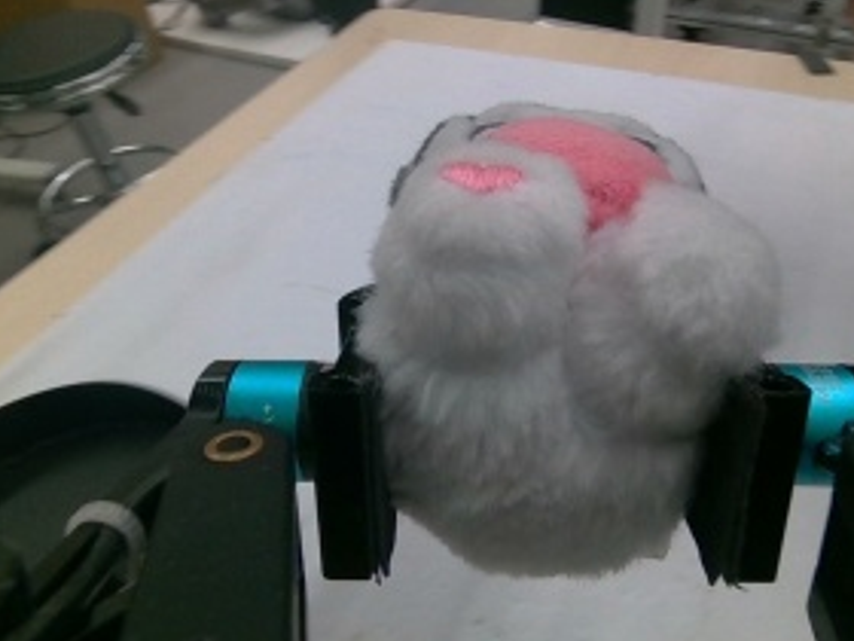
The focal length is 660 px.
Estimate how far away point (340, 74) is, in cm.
62.5
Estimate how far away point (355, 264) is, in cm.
39.7
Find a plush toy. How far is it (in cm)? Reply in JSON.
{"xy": [568, 312], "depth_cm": 7.7}
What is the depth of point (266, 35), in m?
2.218
